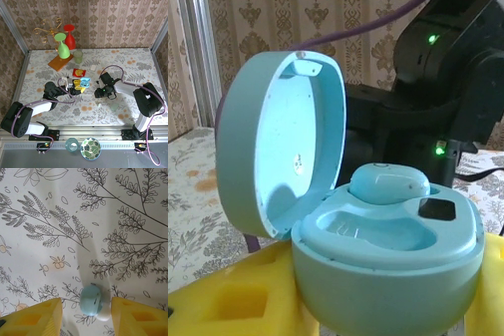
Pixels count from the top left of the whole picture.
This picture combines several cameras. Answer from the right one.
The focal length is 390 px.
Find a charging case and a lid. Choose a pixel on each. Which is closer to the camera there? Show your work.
Charging case: pixel (380, 263), depth ≈ 6.3 cm
Lid: pixel (276, 139), depth ≈ 9.0 cm
Compare the depths: 6.3 < 9.0
Answer: charging case
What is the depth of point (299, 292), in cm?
7.3
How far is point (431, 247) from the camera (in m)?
0.07
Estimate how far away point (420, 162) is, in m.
0.25
